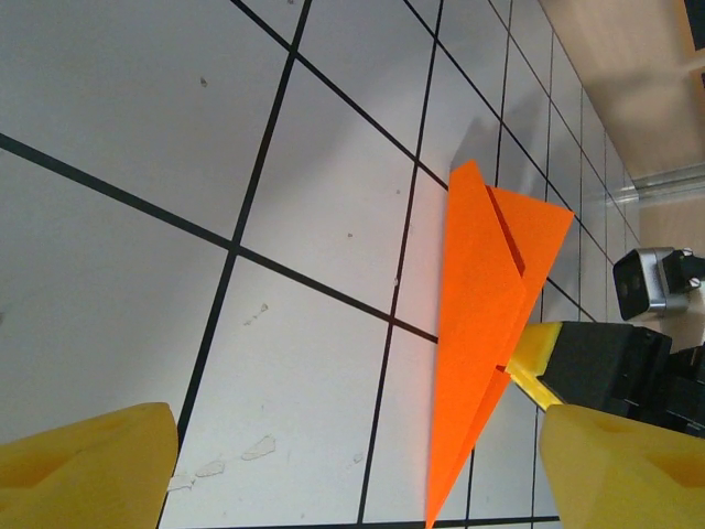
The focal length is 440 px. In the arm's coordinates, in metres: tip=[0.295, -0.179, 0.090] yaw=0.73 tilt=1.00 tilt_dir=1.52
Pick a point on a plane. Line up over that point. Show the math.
Plane: at (479, 330)
Going straight down, the gripper lands at: (179, 395)
Error right in the picture ≈ 0.156 m
Error up in the picture ≈ 0.026 m
Picture right, in the arm's axes = (cos(yaw), sin(yaw)) = (cos(0.73), sin(0.73)) = (0.745, 0.667)
Picture up, in the arm's axes = (-sin(yaw), cos(yaw)) = (-0.667, 0.745)
Move = error right × picture right + error up × picture up = 0.156 × (0.745, 0.667) + 0.026 × (-0.667, 0.745) = (0.099, 0.123) m
Target = tip + move = (0.295, -0.179) + (0.099, 0.123) = (0.394, -0.056) m
Length of the move = √(0.099² + 0.123²) = 0.158 m
Already lined up (within 0.02 m)? 0.158 ≥ 0.02, so no
